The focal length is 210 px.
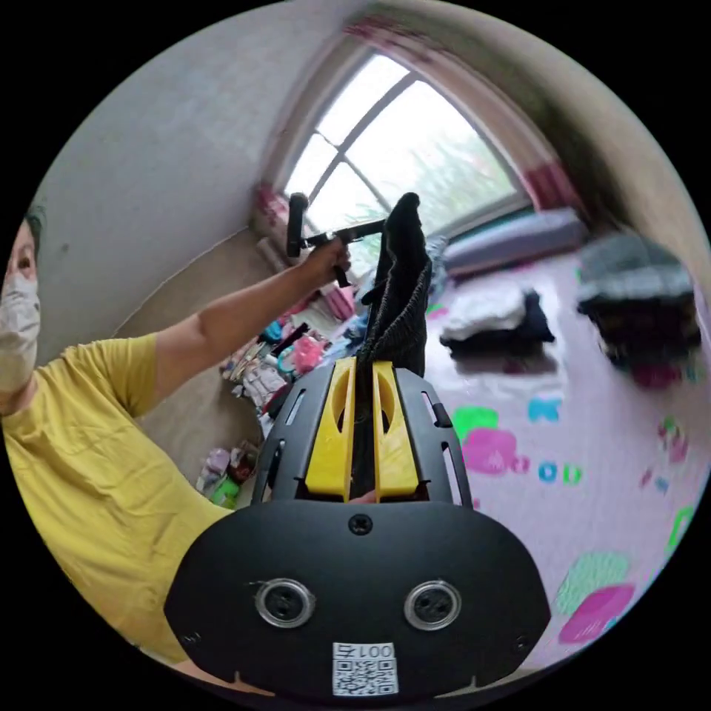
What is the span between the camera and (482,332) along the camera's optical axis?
68.5 cm

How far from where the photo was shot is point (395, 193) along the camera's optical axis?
5.462 ft

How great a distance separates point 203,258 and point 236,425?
2824 millimetres

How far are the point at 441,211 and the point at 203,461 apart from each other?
4.446m

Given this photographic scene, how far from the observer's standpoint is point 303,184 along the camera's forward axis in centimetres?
213.7

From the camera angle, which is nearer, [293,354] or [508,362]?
[508,362]

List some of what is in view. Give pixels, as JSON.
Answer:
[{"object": "pants", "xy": [399, 295]}, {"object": "yellow shirt", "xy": [83, 458]}, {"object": "pink printed sheet", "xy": [593, 458]}]

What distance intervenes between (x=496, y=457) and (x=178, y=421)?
3791 mm

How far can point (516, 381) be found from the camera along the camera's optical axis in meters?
0.556

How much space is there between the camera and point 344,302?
114.27 inches

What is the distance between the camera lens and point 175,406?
2.442 meters

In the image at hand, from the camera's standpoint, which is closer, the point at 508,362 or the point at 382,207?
the point at 508,362

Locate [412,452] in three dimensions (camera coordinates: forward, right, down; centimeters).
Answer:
(7.0, 2.0, 3.3)

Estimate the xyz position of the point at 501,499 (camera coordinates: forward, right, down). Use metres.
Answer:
(0.339, 0.322, 0.309)

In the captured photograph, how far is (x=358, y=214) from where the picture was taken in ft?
7.086

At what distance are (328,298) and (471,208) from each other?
7.359ft

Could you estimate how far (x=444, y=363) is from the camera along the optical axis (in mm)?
878

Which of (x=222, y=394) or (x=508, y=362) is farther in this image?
(x=222, y=394)
